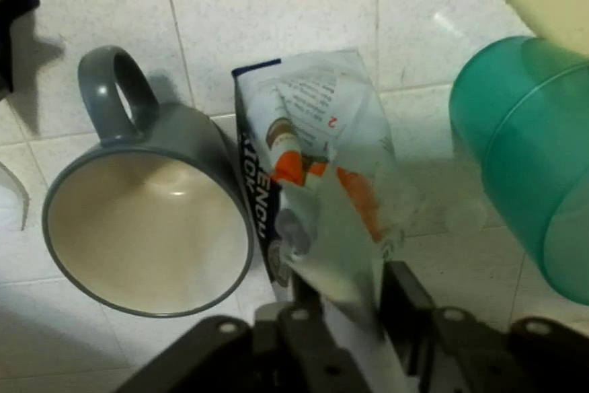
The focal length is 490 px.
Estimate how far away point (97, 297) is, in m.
0.25
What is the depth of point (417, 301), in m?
0.14
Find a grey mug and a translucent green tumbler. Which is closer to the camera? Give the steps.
Grey mug: at (145, 236), depth ≈ 27.8 cm
Translucent green tumbler: at (562, 169), depth ≈ 17.7 cm
Comparison: 17.7 < 27.8
Answer: translucent green tumbler
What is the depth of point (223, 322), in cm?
12.1
